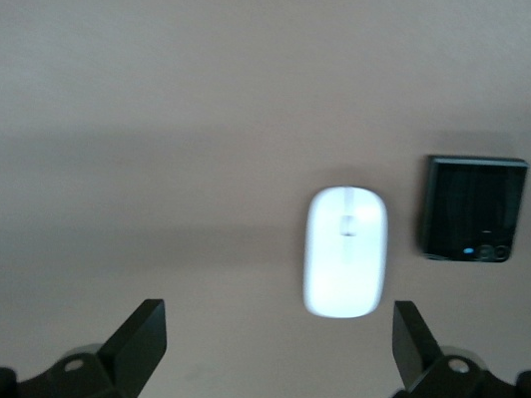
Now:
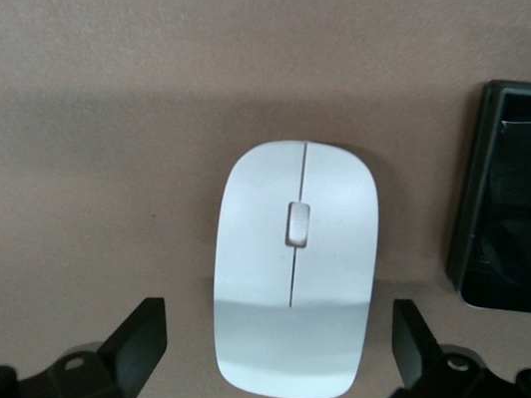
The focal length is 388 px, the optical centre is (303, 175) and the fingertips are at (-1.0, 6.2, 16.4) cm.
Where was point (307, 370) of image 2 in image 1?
[351, 301]
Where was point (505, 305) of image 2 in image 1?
[444, 258]
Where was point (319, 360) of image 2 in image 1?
[357, 295]
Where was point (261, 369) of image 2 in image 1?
[329, 300]
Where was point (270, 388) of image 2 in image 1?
[332, 312]
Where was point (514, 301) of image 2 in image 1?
[448, 256]
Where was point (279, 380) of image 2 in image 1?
[337, 307]
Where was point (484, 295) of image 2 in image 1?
[434, 253]
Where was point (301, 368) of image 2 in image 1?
[348, 300]
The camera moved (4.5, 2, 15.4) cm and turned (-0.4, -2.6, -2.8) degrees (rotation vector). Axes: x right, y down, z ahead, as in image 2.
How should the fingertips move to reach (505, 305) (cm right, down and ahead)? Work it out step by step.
In image 1: (444, 258)
Lens distortion: small
With the camera's turn undone = (444, 258) rotated by (0.4, 2.6, 2.8) degrees = (460, 264)
Disparity in x = 460 - 505 = -45 px
Pixels from centre = 460 - 303 = 157 px
Depth = (focal length * move right - pixels from centre * move ahead) / disparity = (388 * 4.5 - 157 * 15.4) / (-45) = (1746 - 2417.8) / (-45) = -671.8 / (-45) = 14.9 cm
Right of the camera = (x - centre x) * depth / focal length = (505 - 303) * 14.9 / 388 = 7.8 cm
Down from the camera = (y - centre y) * depth / focal length = (305 - 175) * 14.9 / 388 = 5.0 cm
Offset = (right, down, depth) - fingertips = (7.8, 5.0, 14.9) - (-1.0, 6.2, 16.4) = (8.8, -1.2, -1.5) cm
Between the fingers? no
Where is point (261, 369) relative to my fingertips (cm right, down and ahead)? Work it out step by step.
In image 1: (329, 300)
Lens distortion: small
With the camera's turn undone = (329, 300) rotated by (0.4, 2.6, 2.8) degrees = (341, 299)
Disparity in x = 341 - 261 = 80 px
Pixels from centre = 341 - 303 = 38 px
Depth = (focal length * move right - pixels from centre * move ahead) / disparity = (388 * 4.5 - 38 * 15.4) / 80 = (1746 - 585.2) / 80 = 1160.8 / 80 = 14.5 cm
Right of the camera = (x - centre x) * depth / focal length = (261 - 303) * 14.5 / 388 = -1.6 cm
Down from the camera = (y - centre y) * depth / focal length = (369 - 175) * 14.5 / 388 = 7.2 cm
Offset = (right, down, depth) - fingertips = (-1.6, 7.2, 14.5) - (-1.0, 6.2, 16.4) = (-0.6, 1.0, -1.9) cm
Between the fingers? yes
